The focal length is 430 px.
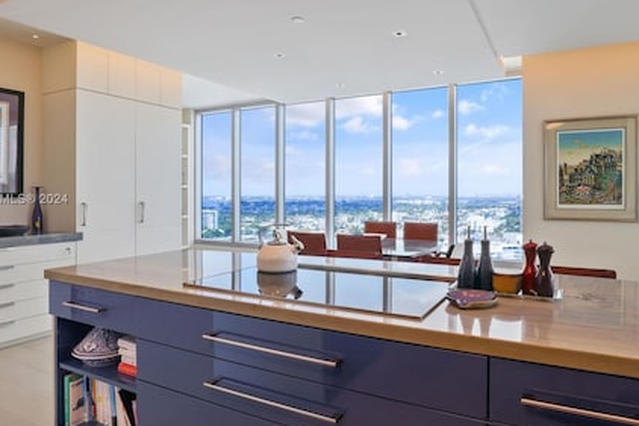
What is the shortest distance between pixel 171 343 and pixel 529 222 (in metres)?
3.43

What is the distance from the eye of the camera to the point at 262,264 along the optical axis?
186 centimetres

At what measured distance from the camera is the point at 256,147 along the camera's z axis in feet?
23.9

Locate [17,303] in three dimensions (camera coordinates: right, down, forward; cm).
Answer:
(-254, 76, 390)

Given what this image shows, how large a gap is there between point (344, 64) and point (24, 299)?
3563mm

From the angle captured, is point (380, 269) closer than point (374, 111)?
Yes

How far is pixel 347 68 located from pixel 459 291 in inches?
137

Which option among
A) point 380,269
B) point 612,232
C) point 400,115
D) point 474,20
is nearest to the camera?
point 380,269

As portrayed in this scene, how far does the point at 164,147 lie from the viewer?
16.5ft

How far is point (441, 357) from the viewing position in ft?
3.46

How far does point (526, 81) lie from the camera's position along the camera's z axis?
389cm

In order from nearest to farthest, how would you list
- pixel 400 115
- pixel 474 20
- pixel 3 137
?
pixel 474 20 < pixel 3 137 < pixel 400 115

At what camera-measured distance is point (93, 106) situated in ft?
14.3

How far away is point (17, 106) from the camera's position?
4324 millimetres

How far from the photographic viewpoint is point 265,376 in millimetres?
1381

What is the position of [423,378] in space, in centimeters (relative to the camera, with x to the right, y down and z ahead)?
(27, 42, 108)

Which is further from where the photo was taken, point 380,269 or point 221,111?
point 221,111

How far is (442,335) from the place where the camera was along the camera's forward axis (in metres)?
1.05

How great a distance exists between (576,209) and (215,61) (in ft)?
12.0

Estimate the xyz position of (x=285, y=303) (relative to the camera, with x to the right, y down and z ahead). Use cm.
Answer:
(-10, 28, 136)

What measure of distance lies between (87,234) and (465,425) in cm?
421

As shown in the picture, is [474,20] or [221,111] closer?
[474,20]

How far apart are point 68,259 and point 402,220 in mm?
3821
